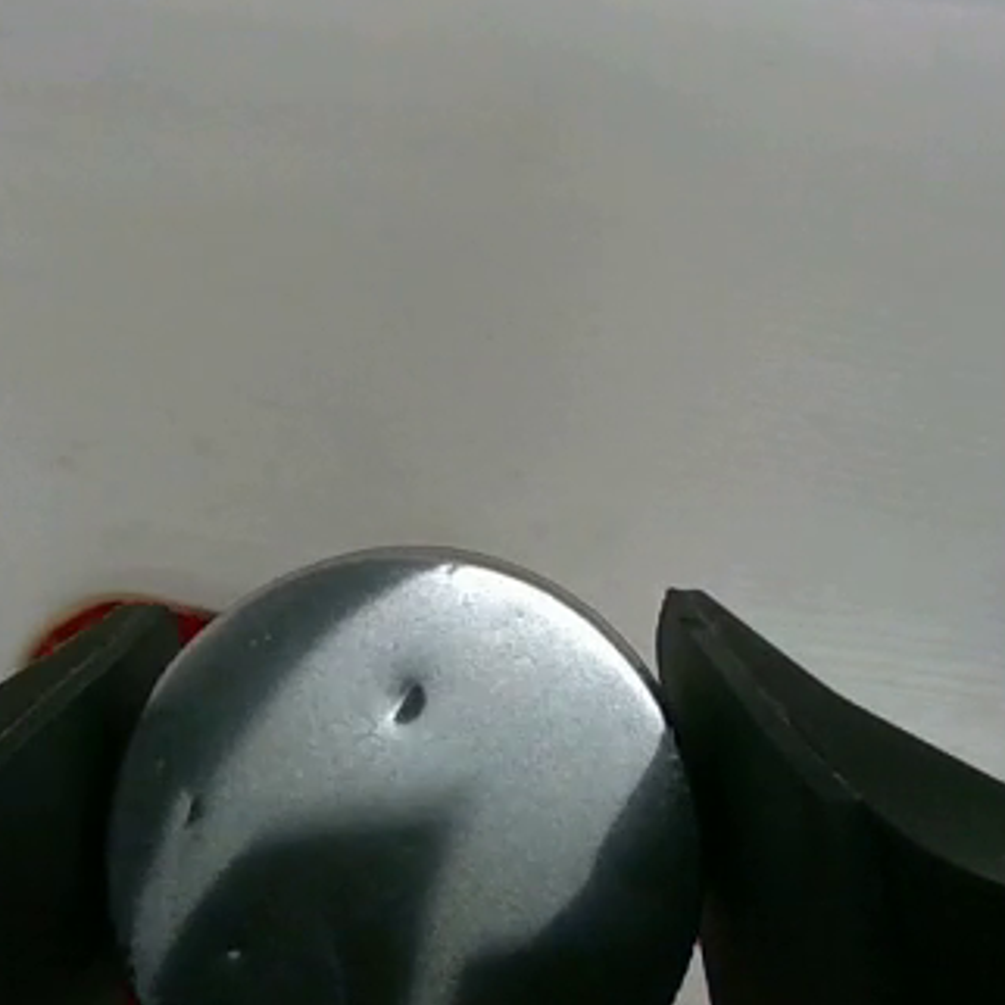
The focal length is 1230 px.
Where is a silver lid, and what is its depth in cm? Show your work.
Position in the image: (407, 859)
Endpoints: (126, 946), (681, 777)
Size in pixels = √((681 - 126)² + (946 - 777)²) = 580 px
True size ≈ 5.2 cm
Depth = focal length · true size / size in pixels = 1230 · 5.2 / 580 = 11.0 cm
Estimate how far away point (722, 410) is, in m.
0.382
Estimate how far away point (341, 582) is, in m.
0.119
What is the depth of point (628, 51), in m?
0.426
